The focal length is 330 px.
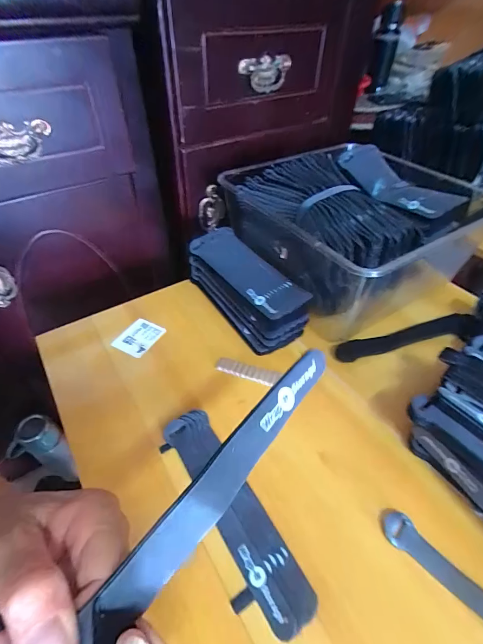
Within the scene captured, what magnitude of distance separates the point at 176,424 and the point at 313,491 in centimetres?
15.4

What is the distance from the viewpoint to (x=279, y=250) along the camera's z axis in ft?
1.50

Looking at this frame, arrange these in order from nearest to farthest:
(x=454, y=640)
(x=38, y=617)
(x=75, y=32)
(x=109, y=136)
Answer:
(x=38, y=617), (x=454, y=640), (x=75, y=32), (x=109, y=136)

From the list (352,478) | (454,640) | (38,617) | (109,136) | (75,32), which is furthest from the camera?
(109,136)

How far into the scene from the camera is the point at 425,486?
12.78 inches

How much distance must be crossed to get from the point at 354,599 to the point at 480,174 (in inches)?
29.92

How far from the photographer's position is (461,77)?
24.33 inches

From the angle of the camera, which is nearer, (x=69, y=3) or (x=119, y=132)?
(x=69, y=3)

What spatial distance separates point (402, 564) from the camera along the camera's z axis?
0.902 feet

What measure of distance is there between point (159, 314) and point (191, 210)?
0.21 metres

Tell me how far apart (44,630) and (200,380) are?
0.29 meters

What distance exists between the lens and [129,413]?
384mm

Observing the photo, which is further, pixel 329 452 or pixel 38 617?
pixel 329 452

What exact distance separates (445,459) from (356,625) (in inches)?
6.28

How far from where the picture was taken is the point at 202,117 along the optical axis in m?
0.50

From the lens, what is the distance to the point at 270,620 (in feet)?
0.82

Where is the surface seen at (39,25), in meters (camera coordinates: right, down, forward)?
(-0.209, -0.306, 0.340)

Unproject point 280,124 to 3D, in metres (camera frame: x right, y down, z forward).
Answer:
(0.072, -0.362, 0.603)

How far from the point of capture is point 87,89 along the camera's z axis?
0.41 meters

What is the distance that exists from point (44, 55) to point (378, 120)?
0.64 meters

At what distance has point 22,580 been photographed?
0.12 m

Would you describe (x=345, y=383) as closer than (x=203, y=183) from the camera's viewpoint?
Yes

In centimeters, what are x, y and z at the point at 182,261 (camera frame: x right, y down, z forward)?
(-12.0, -12.2, 66.7)
